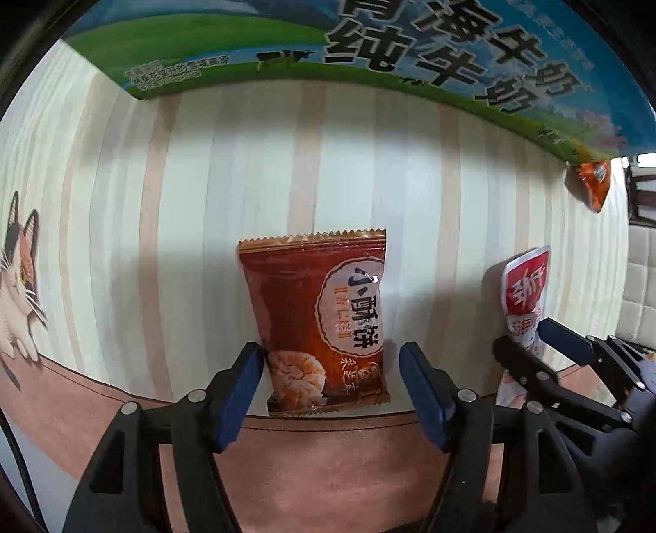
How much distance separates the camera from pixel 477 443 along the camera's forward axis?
0.05 metres

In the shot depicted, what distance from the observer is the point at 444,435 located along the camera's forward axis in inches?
2.27

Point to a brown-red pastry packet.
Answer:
(320, 320)

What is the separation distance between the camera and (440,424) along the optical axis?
6.2 centimetres

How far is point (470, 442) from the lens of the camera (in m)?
0.05

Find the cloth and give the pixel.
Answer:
(18, 287)

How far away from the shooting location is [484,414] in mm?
56
